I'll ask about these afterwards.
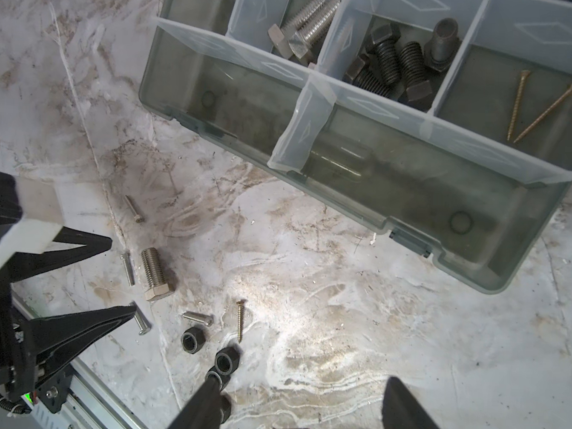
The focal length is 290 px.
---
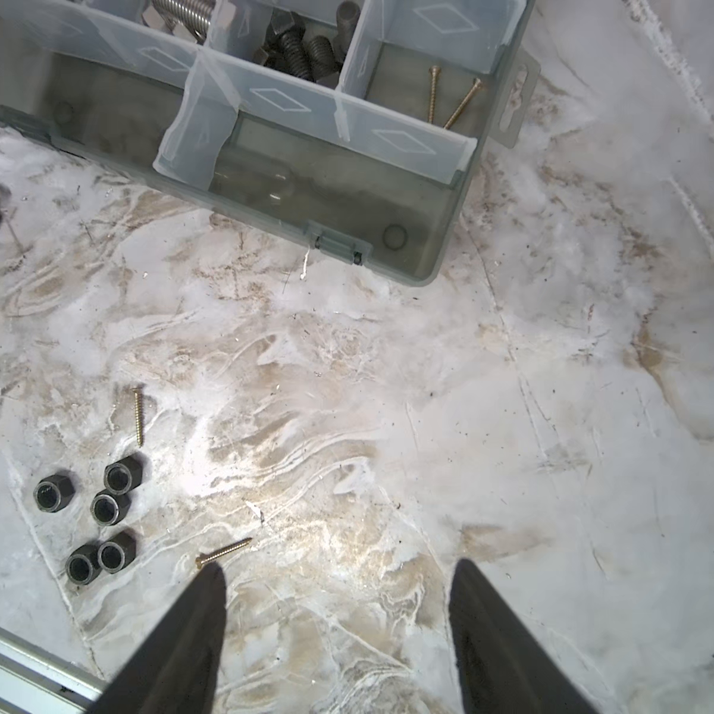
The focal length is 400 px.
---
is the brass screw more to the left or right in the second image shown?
Left

